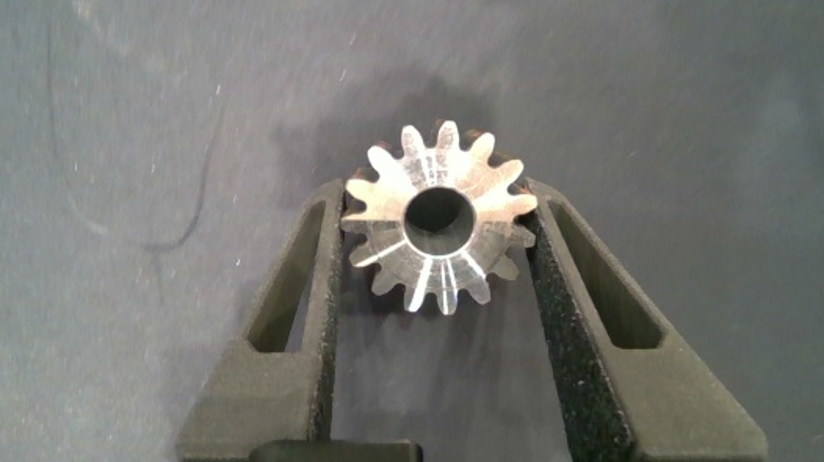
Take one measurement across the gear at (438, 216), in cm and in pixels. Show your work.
Actual size ≈ 3.7 cm
Endpoints: (432, 293), (447, 120)
Size in pixels = sqrt((447 - 432)^2 + (293 - 120)^2) = 174 px
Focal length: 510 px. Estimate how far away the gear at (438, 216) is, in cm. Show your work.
Distance from the camera = focal length * actual size / size in pixels = 510 * 3.7 / 174 = 10.8 cm
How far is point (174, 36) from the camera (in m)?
0.138
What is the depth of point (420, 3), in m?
0.134
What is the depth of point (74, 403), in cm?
15.6
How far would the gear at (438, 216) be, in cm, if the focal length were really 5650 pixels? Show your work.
Distance from the camera = focal length * actual size / size in pixels = 5650 * 3.7 / 174 = 120.1 cm
